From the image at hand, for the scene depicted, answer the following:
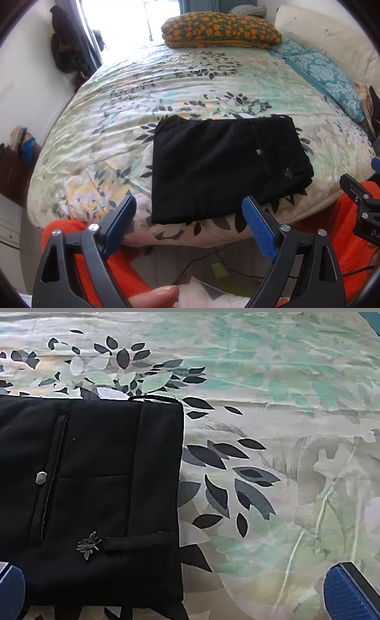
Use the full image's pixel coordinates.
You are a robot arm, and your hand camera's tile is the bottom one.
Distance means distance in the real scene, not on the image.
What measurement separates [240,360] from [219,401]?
117 mm

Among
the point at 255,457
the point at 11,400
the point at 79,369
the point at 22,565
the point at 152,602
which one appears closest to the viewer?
the point at 22,565

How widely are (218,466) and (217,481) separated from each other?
0.02 meters

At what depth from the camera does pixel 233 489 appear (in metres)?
0.36

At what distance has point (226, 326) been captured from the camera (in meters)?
0.60

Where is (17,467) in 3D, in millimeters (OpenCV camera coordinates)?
(-146, 2, 275)

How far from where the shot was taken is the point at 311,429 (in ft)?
1.43

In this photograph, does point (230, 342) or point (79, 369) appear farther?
point (230, 342)

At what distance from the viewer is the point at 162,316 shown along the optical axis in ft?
1.95

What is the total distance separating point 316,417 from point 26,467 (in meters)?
0.36

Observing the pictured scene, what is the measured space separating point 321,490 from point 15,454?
0.31 metres

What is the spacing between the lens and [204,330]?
1.890ft

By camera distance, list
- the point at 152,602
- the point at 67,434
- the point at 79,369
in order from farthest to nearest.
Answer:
the point at 79,369 → the point at 67,434 → the point at 152,602

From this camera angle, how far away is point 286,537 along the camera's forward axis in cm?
33.1

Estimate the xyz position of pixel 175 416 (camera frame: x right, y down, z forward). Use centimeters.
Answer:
(-1.2, -4.3, 30.7)

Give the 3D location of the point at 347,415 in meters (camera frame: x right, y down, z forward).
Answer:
(0.225, -0.071, 0.467)

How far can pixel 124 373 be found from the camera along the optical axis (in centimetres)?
46.4

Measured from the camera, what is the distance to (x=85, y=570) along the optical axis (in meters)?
0.23

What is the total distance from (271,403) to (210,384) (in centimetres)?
8.6

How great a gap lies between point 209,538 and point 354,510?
16.7 centimetres

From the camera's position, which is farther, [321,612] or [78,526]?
[321,612]

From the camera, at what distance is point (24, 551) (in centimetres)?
23.6

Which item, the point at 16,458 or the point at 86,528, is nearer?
the point at 86,528
